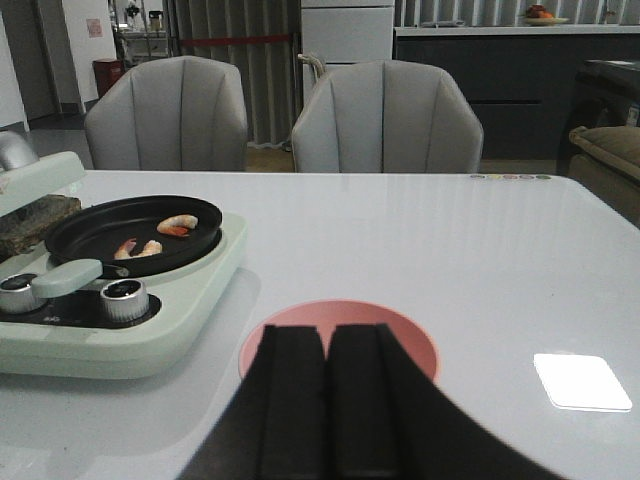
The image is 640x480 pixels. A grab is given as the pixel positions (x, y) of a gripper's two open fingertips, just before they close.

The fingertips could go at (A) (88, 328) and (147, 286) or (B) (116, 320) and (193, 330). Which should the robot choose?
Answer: A

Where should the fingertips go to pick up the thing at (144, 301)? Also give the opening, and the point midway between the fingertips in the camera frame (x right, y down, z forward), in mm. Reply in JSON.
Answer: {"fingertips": [[87, 315], [163, 298]], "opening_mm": 55, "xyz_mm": [-147, 60, 383]}

